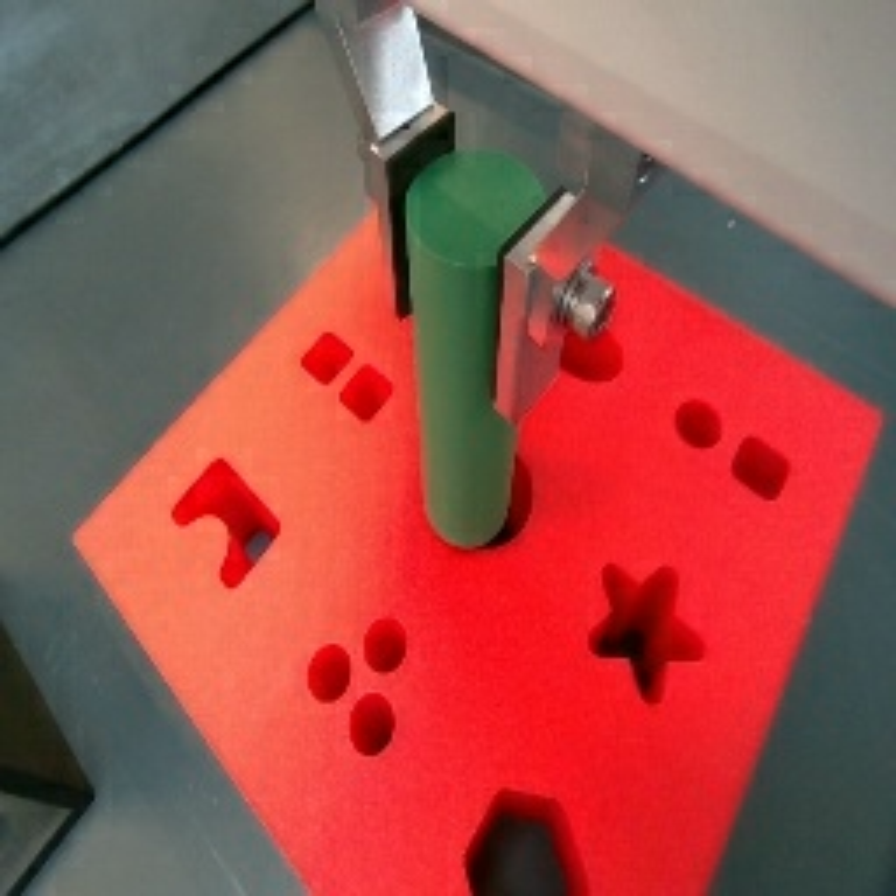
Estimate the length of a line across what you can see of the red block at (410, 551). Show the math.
Real span: about 24.5 cm
Edge pixels: (147, 452), (782, 692)
Span in the image = sqrt((782 - 147)^2 + (692 - 452)^2) = 679 px
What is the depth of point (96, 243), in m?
0.367
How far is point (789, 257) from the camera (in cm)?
31.6
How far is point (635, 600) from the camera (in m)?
0.198
